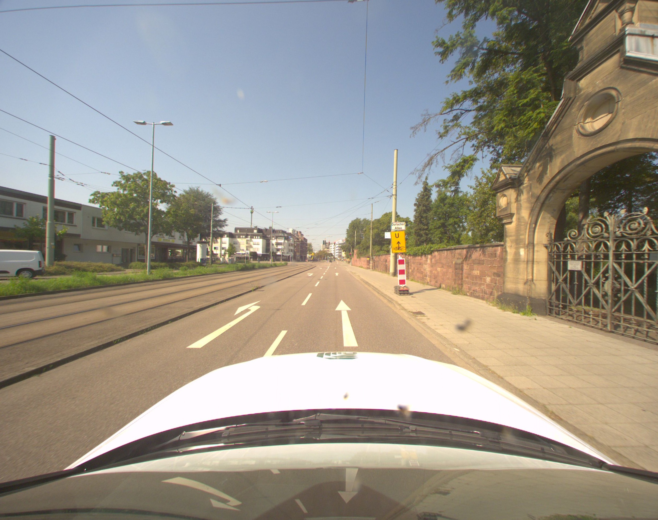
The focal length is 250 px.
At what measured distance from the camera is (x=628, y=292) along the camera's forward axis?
456 centimetres

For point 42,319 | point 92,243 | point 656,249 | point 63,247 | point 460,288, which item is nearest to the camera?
point 656,249

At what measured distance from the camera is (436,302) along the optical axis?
8.05 meters

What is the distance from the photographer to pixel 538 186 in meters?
6.16

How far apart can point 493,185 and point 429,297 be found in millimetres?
4156

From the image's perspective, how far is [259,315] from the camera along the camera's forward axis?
6.66 metres

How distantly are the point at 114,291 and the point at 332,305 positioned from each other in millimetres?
9802

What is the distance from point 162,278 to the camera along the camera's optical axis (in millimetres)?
15826

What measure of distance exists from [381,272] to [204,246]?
98.5ft

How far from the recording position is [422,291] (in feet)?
35.6

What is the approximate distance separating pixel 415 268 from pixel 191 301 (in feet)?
41.1

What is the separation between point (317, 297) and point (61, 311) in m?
7.56

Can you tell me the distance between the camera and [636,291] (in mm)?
4518

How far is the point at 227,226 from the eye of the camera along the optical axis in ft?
215

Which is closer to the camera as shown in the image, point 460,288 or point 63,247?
point 460,288

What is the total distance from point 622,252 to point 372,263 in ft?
107

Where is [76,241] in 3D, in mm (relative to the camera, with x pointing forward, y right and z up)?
(28815, -30106, 1992)

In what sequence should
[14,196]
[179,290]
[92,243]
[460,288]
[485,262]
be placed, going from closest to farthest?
[485,262] < [460,288] < [179,290] < [14,196] < [92,243]

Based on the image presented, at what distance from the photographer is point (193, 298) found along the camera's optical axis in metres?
9.35

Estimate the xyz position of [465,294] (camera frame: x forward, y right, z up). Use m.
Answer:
(9.60, 5.14, -1.39)

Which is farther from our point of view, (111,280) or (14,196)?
(14,196)

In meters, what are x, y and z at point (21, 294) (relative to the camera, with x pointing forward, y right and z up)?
(8.61, -10.92, -1.24)

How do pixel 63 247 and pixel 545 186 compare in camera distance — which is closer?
pixel 545 186
